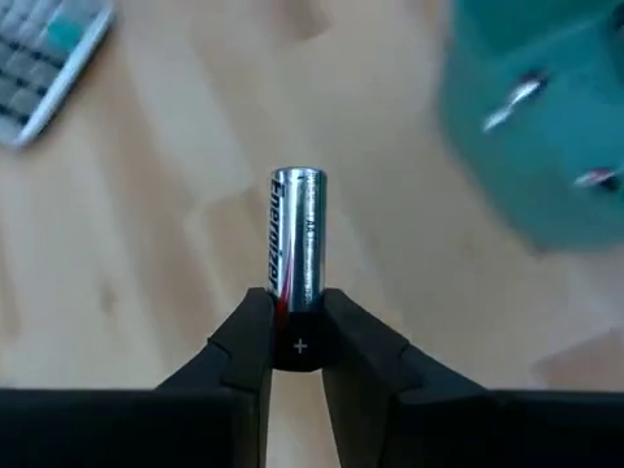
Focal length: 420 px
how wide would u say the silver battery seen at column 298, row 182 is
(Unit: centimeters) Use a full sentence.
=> The physical width of the silver battery seen at column 298, row 182 comes out to 1.3cm.
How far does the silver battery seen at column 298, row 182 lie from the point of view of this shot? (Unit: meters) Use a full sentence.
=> The distance from the camera to the silver battery seen at column 298, row 182 is 0.095m.
